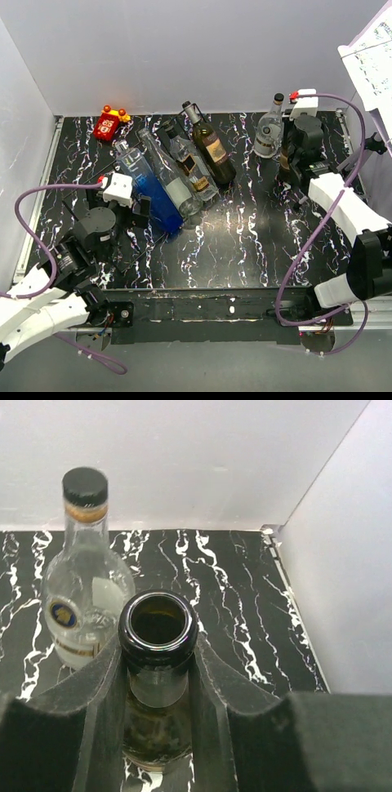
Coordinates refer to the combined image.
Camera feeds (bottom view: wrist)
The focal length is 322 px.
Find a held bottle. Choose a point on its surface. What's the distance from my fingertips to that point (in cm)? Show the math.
Where the fingertips would meet: pixel (160, 642), depth ≈ 14.9 cm
Held bottle: pixel (86, 596), depth ≈ 26.7 cm
Ahead = object depth − fingertip depth = 26.7 − 14.9 = 11.8 cm
Right of the fingertips ≈ -6.2 cm
Down from the fingertips ≈ -2.2 cm
Total distance = √(ahead² + right² + down²) = √(11.8² + (-6.2)² + (-2.2)²) = 13.5 cm
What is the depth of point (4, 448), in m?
0.387
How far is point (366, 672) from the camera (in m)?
0.406
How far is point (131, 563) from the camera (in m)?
0.491
